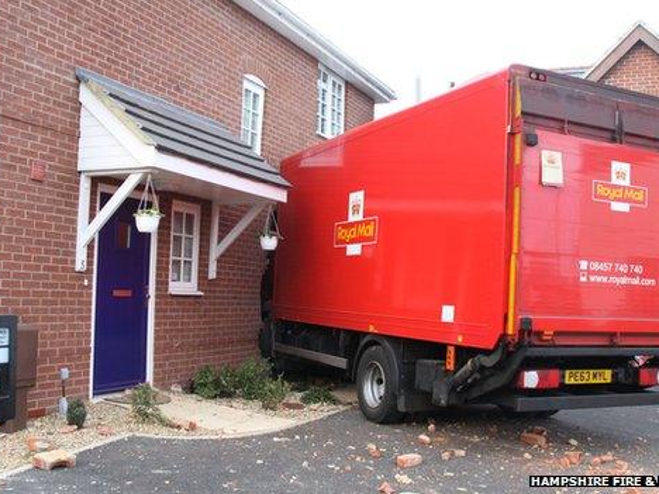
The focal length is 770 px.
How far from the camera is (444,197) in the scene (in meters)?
7.38

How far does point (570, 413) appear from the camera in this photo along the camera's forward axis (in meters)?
9.29

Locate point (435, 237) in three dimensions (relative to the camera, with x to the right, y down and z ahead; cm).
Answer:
(103, -10, 746)

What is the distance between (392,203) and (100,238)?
3198mm

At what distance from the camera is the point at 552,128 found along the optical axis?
22.0ft

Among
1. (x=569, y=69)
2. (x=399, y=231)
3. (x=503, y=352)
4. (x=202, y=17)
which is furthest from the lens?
(x=569, y=69)

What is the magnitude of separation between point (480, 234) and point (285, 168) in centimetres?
497

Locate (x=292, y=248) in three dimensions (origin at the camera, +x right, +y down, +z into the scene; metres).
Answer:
(-0.51, 0.02, 10.62)

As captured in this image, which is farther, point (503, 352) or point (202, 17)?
point (202, 17)

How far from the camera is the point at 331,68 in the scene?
1411cm

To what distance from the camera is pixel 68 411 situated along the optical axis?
23.8 feet

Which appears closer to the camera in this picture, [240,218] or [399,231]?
[399,231]

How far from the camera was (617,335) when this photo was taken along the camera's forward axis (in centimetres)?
695

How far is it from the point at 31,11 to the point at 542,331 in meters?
5.74

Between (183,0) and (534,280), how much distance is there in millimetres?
6058

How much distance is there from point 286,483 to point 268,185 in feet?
14.6

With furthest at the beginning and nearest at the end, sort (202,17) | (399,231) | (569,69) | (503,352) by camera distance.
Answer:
(569,69), (202,17), (399,231), (503,352)

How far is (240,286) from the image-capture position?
11.1 metres

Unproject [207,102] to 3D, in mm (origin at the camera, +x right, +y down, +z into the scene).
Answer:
(-1643, -1957, 10439)

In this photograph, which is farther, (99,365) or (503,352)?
(99,365)

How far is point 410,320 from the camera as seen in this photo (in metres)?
7.71

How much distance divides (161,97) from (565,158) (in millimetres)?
5111

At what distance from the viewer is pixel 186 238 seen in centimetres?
994
